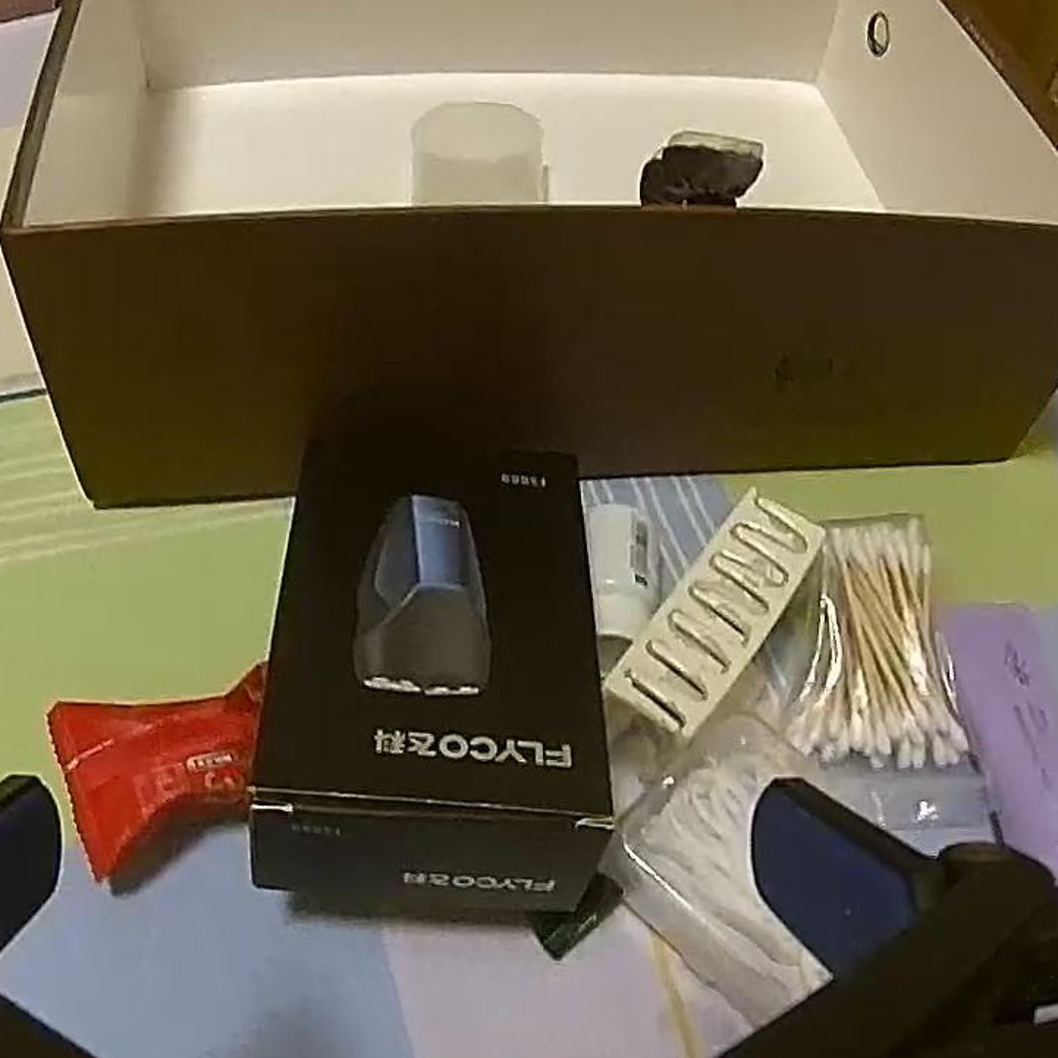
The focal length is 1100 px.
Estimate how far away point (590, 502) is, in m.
0.36
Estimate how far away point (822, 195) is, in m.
0.46
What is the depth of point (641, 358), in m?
0.31
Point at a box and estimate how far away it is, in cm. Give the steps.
Pixel: (432, 744)
Edges: (269, 669), (597, 689)
Apparent span = √((597 − 269)² + (689 − 669)²) = 329 px
True span ≈ 7.7 cm
Distance = focal length × true span ÷ apparent span = 1100 × 7.7 ÷ 329 = 25.7 cm
